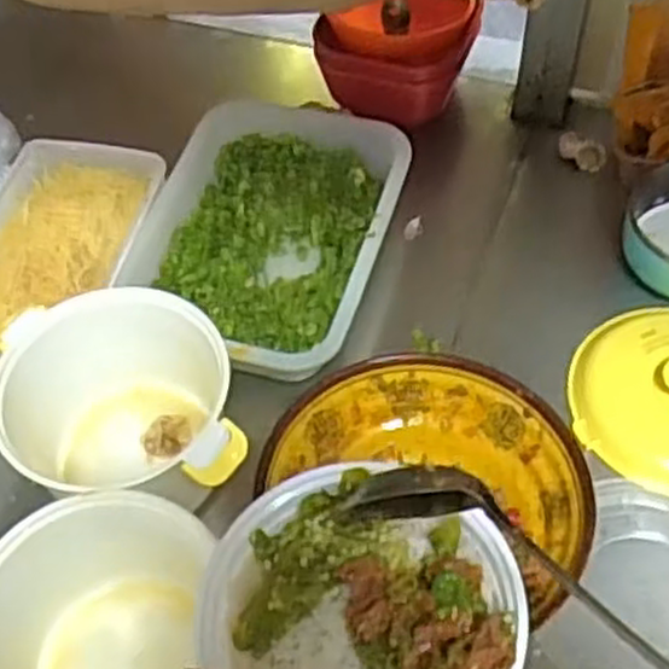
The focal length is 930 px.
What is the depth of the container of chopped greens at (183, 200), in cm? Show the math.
Edge pixels: (348, 114), (240, 370)
Actual span ≈ 25.2 cm
Span in the image = √((348 - 240)² + (370 - 114)²) = 278 px
Depth = focal length · actual span / span in the image = 930 · 25.2 / 278 = 84.3 cm
